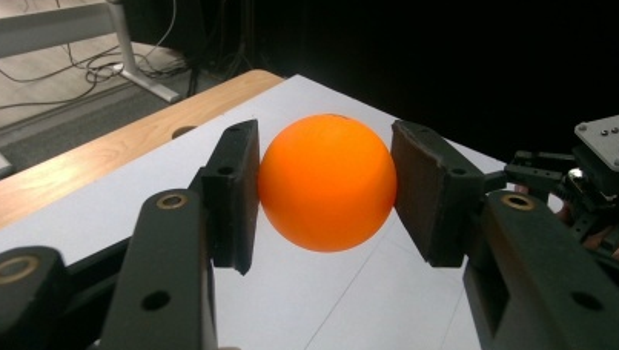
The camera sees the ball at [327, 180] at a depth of 9.4 centimetres.
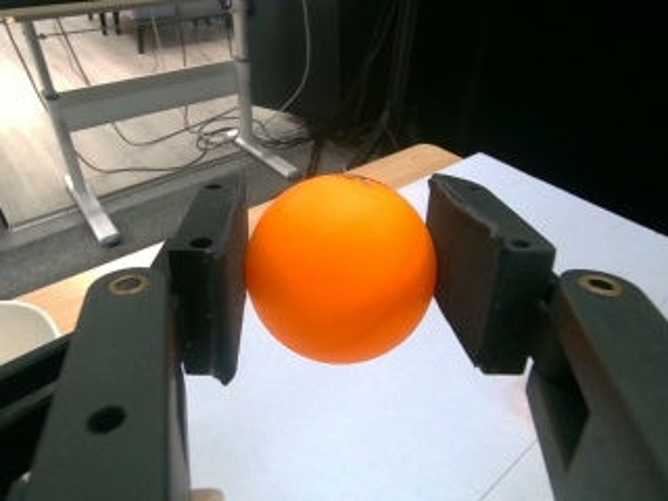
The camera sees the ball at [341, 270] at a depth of 9.4 centimetres.
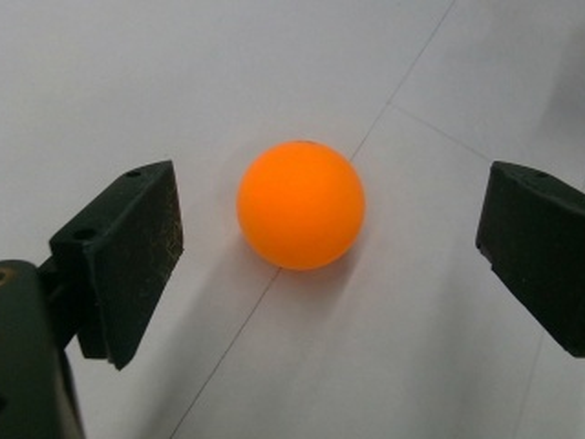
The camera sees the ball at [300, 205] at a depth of 10.7 centimetres.
